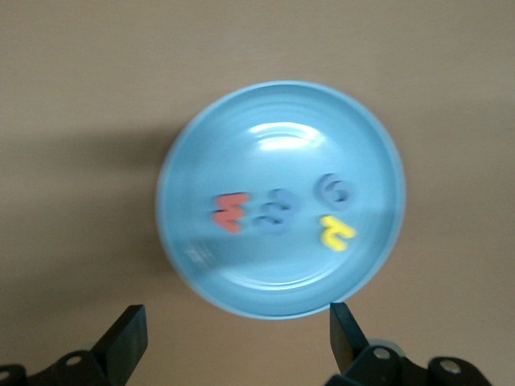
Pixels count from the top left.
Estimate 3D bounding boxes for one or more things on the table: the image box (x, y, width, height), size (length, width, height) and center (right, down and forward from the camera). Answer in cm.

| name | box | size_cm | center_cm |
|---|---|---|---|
| blue plate | [157, 81, 248, 238] | [19.3, 19.0, 2.5] | [2.1, 1.1, 26.0] |

